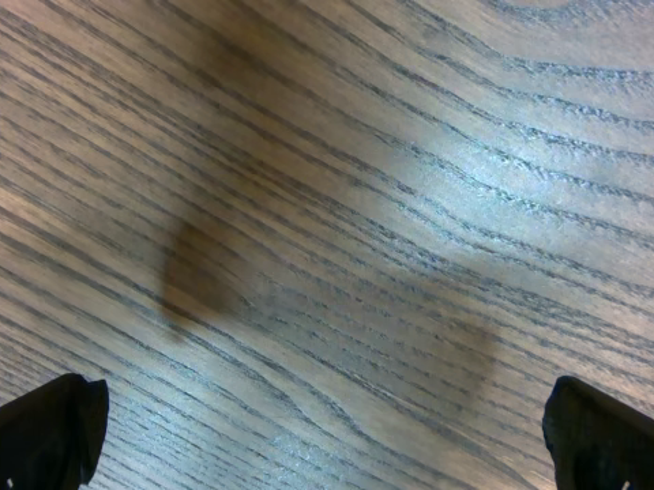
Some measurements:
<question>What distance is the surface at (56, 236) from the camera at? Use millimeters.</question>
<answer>about 114 mm</answer>
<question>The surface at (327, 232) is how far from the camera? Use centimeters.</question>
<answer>about 11.3 cm</answer>
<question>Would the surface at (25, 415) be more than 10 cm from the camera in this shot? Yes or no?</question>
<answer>no</answer>
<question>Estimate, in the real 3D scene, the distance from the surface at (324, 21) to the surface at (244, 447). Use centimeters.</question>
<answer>about 11.6 cm</answer>
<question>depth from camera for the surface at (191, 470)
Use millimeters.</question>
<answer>about 128 mm</answer>
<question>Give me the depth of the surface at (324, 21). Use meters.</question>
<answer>about 0.103 m</answer>
